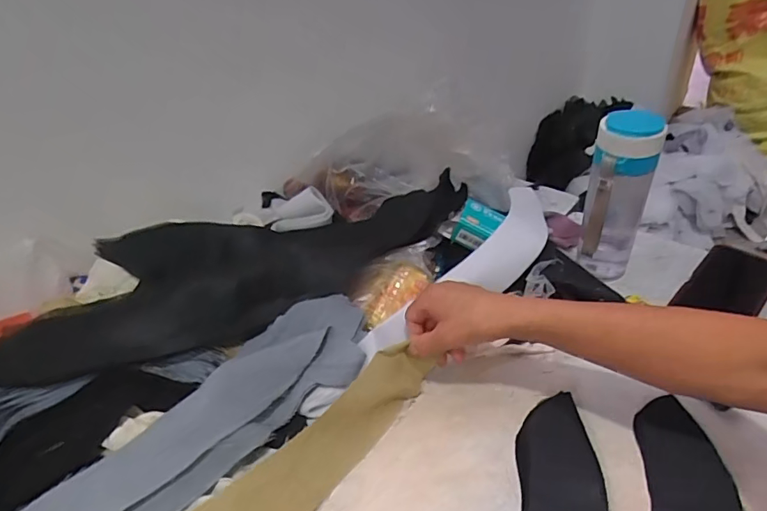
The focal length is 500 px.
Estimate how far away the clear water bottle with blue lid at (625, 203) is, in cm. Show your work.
Edges: (641, 108), (591, 274)
Physical size ≈ 19.1 cm
Apparent size = √((641 - 591)² + (274 - 108)²) = 173 px
Distance = focal length · physical size / apparent size = 500 · 19.1 / 173 = 55.2 cm
